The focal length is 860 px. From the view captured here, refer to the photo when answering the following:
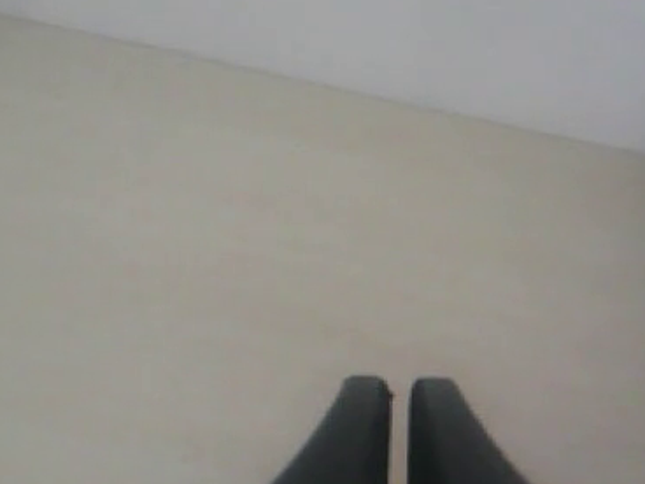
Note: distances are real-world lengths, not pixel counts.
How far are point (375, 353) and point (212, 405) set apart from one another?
0.08 m

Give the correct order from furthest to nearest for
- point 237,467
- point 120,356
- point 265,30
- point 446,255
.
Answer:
point 265,30
point 446,255
point 120,356
point 237,467

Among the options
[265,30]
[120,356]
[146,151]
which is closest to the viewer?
[120,356]

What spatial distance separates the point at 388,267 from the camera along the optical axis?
0.48 meters

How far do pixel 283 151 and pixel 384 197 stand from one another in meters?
0.08

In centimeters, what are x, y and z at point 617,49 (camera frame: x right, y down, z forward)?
(20.9, -13.6, 59.5)

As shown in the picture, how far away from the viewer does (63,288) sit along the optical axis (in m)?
0.44

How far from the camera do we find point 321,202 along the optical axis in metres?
0.53

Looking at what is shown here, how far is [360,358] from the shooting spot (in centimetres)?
41.5

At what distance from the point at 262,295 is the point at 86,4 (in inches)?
13.62

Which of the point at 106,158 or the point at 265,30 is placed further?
the point at 265,30

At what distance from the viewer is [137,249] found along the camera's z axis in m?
0.47

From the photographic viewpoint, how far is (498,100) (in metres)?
0.64

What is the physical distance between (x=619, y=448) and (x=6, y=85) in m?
0.46

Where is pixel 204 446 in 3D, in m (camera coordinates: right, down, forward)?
(-0.048, 0.083, 0.361)

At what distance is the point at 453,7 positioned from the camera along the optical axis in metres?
0.61

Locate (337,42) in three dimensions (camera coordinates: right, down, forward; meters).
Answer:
(0.011, -0.149, 0.647)

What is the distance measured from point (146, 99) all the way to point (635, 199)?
1.140ft

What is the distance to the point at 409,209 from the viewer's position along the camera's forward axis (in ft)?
1.76

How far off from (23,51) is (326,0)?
22.4cm

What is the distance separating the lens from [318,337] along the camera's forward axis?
0.42m

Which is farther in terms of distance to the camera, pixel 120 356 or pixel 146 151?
pixel 146 151

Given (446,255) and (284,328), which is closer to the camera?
(284,328)
